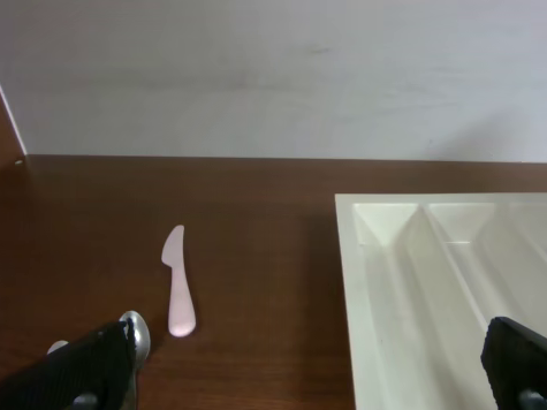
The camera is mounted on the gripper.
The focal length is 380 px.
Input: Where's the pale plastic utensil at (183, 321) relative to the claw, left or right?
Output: To line up with the pale plastic utensil at (183, 321), the gripper must shift left.
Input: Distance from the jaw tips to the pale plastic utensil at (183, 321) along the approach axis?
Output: The approach depth from the fingertips to the pale plastic utensil at (183, 321) is about 0.164 meters.
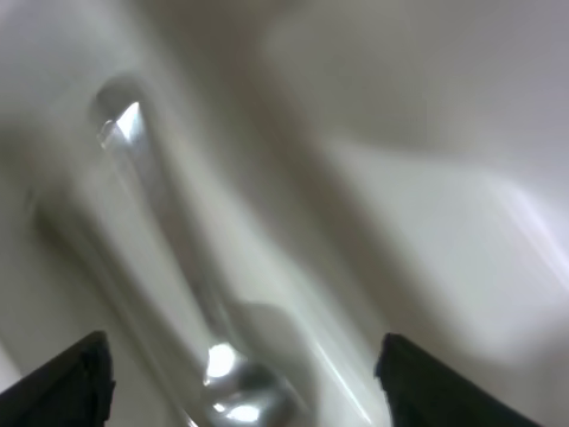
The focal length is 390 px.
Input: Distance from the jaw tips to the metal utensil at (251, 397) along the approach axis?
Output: The approach depth from the fingertips to the metal utensil at (251, 397) is about 0.048 meters.
